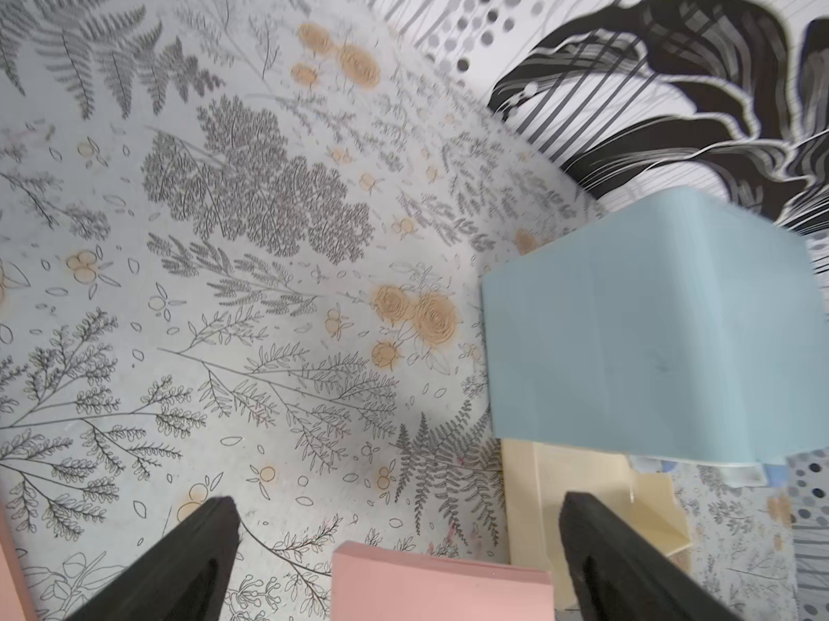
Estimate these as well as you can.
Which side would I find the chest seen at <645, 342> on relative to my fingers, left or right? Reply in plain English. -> Measured against the claw, the chest seen at <645, 342> lies right.
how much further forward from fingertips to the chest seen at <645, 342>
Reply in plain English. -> Along the tool axis, the chest seen at <645, 342> sits beyond the tool tip by 98 mm.
